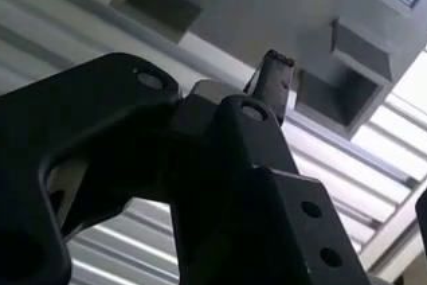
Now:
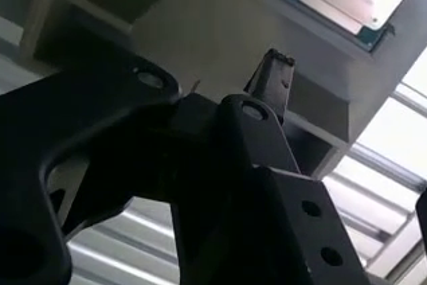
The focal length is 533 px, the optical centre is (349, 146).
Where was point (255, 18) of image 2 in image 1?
out of view
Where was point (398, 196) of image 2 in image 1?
[426, 145]
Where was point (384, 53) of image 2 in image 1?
[422, 8]
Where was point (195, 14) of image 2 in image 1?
out of view
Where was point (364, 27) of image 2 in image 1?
out of view
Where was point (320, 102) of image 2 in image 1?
[365, 50]
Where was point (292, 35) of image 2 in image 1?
out of view
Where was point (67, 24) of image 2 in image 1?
out of view
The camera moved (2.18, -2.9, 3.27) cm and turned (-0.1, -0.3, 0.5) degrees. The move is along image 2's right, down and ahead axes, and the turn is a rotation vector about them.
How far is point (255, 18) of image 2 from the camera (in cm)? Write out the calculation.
Match in image 1: out of view, so can't triangulate
Depth ≈ 22.9 cm
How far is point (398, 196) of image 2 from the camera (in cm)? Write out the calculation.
Match in image 1: (426, 145)
Lens distortion: small
Corrected for the turn = (426, 145) rotated by (0.1, 0.3, -0.5) degrees = (429, 143)
Shift in y = 143 − 196 = -53 px
Pixels from centre = 143 − 146 = -3 px
Depth = (focal length × move down − pixels from centre × move ahead) ÷ shift = (533 × (-2.9) − (-3) × 3.27) ÷ (-53) = (-1545.7 − (-9.81)) ÷ (-53) = -1535.89 ÷ (-53) = 29.0 cm
